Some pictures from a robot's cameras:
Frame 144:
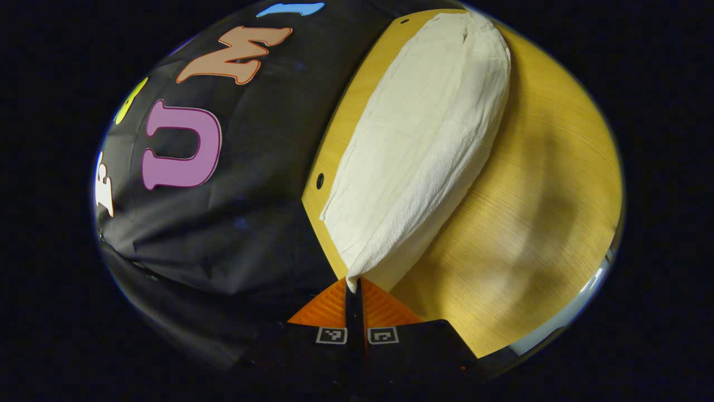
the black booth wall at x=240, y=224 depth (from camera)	50.9 centimetres
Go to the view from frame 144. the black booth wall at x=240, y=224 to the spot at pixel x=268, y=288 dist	28.6 centimetres
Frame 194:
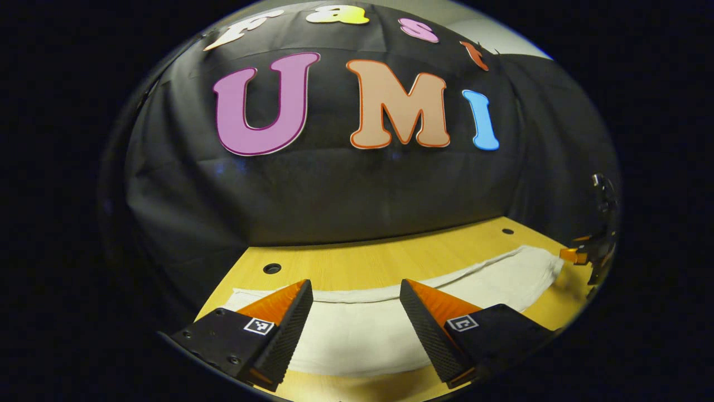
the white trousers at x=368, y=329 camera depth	23.2 centimetres
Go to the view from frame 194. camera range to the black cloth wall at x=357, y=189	46.1 centimetres
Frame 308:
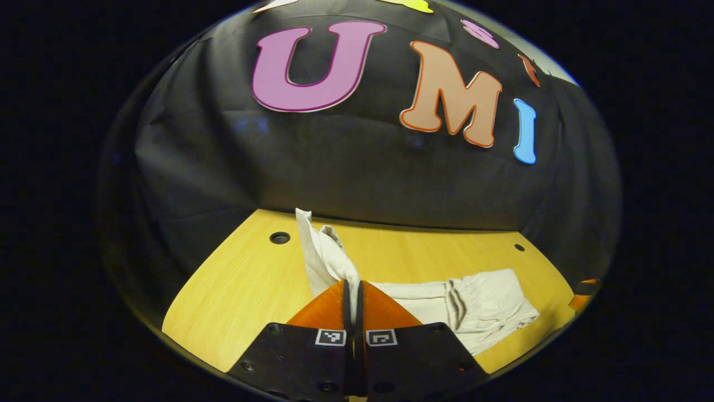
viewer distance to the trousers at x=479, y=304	25.0 centimetres
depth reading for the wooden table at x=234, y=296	23.9 centimetres
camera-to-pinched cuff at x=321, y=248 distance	15.9 centimetres
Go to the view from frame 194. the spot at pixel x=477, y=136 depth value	48.7 centimetres
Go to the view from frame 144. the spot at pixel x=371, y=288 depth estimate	11.3 centimetres
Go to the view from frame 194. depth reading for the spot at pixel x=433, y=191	50.5 centimetres
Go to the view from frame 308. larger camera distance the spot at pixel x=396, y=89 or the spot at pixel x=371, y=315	The spot at pixel x=396, y=89
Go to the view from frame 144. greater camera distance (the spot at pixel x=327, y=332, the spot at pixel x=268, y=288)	The spot at pixel x=268, y=288
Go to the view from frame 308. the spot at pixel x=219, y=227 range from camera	47.4 centimetres
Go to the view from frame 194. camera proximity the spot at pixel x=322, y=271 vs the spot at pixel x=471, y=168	The spot at pixel x=322, y=271
